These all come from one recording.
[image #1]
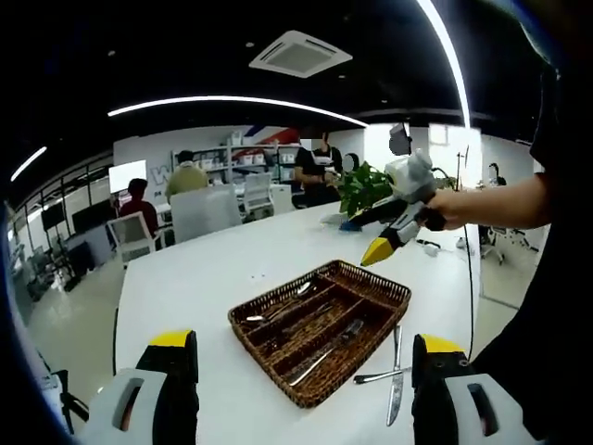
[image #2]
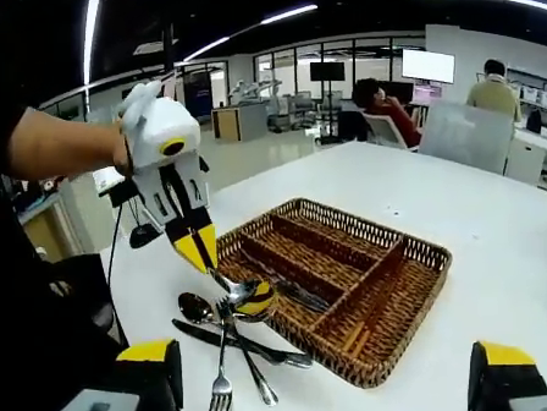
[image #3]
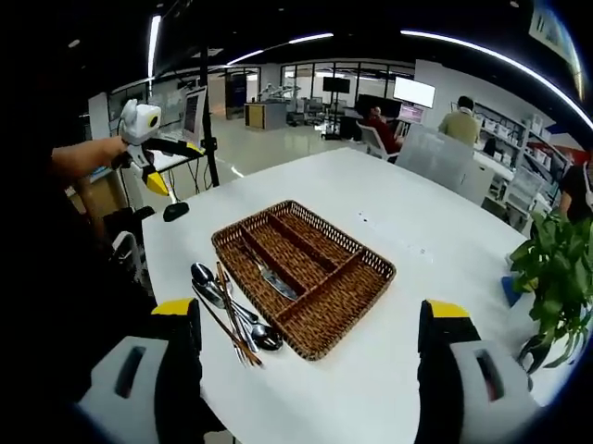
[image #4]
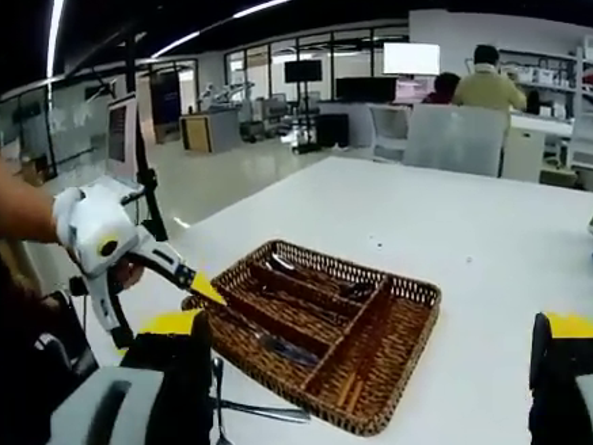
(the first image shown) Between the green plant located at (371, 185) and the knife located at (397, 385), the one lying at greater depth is the green plant.
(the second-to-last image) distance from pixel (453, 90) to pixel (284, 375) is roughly 5767 mm
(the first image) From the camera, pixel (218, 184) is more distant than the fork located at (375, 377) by 4688 mm.
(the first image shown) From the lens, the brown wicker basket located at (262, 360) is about 271 mm away.
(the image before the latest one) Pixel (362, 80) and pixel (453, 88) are 2881 mm apart.
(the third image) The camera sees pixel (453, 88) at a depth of 3066 mm.
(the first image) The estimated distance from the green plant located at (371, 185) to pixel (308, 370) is 718 mm.
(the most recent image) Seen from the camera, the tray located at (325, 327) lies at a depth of 429 mm.
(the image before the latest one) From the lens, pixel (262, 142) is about 3865 mm away.
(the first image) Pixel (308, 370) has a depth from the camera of 292 mm.
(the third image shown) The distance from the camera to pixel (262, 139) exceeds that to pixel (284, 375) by 3901 mm.
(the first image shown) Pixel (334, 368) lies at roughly 292 mm from the camera.
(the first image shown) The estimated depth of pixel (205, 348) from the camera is 327 mm.
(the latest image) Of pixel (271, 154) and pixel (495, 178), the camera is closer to pixel (495, 178).
